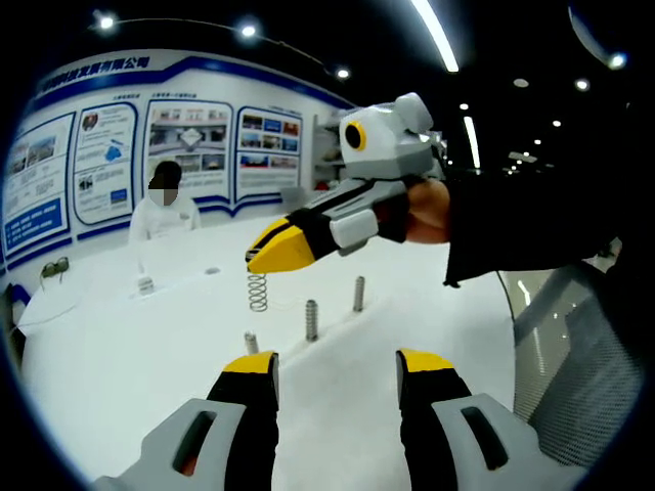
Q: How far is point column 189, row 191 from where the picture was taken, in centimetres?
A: About 173.5 centimetres
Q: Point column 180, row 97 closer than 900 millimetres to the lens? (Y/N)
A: N
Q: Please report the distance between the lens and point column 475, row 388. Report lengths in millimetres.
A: About 170 millimetres
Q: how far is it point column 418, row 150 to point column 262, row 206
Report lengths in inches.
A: About 99.4 inches
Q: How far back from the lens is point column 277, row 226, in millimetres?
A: About 177 millimetres
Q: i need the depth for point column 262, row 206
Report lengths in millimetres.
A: About 2460 millimetres
